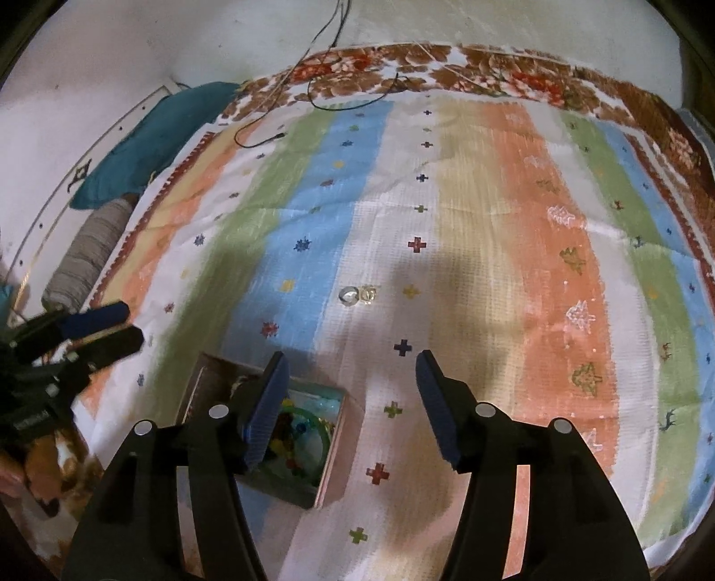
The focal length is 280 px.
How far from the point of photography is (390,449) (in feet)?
0.652

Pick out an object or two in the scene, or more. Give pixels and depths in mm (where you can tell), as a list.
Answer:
- teal pillow [148,148]: 565 mm
- grey rolled cushion [85,259]

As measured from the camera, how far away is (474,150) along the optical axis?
1.176 ft

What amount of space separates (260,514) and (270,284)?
25.2 centimetres

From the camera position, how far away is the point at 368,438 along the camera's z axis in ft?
0.683

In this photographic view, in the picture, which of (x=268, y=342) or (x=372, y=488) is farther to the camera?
(x=268, y=342)

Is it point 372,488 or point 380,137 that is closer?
point 372,488

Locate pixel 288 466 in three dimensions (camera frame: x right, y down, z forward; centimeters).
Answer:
(-6.1, 15.5, 20.4)

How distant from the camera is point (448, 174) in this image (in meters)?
0.338

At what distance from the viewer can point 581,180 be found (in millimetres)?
300

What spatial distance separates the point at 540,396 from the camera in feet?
0.619

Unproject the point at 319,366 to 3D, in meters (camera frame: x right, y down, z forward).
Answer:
(-0.035, 0.071, 0.253)

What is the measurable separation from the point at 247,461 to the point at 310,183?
1.313 feet

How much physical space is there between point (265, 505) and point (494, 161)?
0.507 meters

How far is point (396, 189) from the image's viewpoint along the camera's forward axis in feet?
1.129

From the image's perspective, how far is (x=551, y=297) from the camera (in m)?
0.230

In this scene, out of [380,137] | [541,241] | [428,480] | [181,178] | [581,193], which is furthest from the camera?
[181,178]

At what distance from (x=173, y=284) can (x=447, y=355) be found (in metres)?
0.387
